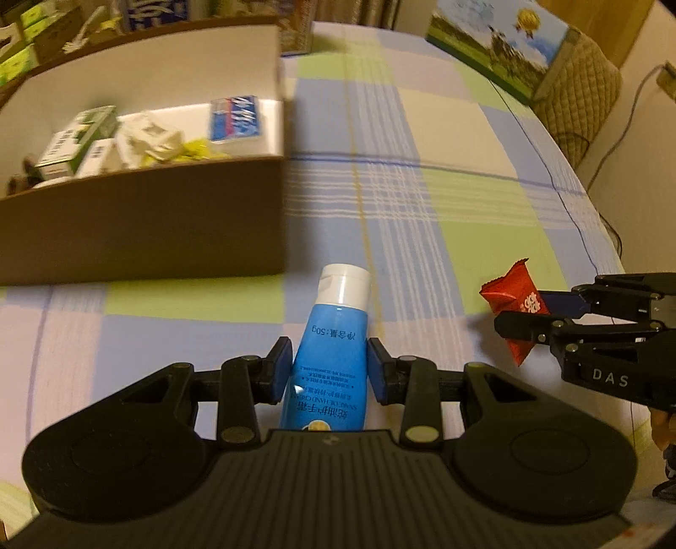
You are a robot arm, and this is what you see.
Depth to point (348,86), please.
[A] 70.8 cm [B] 21.5 cm [C] 11.9 cm [D] 39.0 cm
[D] 39.0 cm
Depth to point (226,501), please.
[A] 4.0 cm [B] 16.6 cm [C] 10.4 cm [D] 6.5 cm
[A] 4.0 cm
Depth to point (295,158), please.
[A] 16.2 cm [B] 30.7 cm
[B] 30.7 cm
Depth to point (400,228), please.
[A] 63.3 cm [B] 28.0 cm [C] 95.1 cm [D] 42.1 cm
[B] 28.0 cm
Depth to point (433,391), please.
[A] 35.3 cm [B] 7.9 cm [C] 21.4 cm [D] 13.0 cm
[B] 7.9 cm
Depth to point (96,256), please.
[A] 9.1 cm [B] 18.0 cm
[B] 18.0 cm
